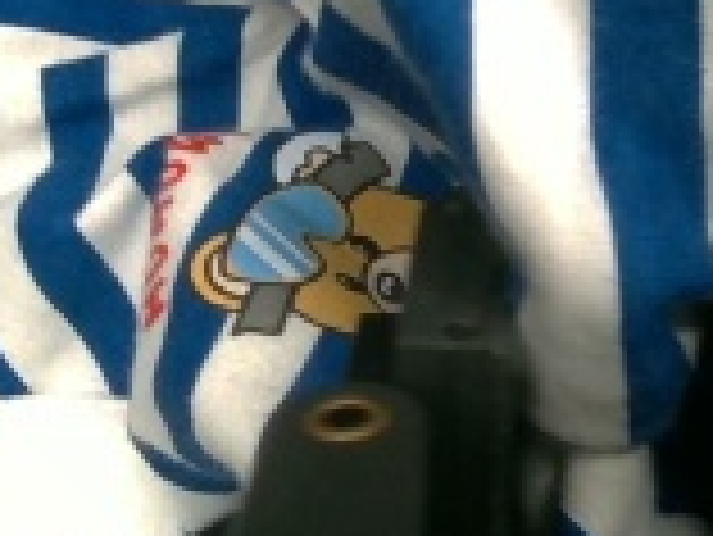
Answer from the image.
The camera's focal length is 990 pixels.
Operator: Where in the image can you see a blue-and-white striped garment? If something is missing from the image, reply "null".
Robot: column 592, row 20
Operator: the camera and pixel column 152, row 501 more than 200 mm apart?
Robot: no
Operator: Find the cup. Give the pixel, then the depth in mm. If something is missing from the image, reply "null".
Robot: null
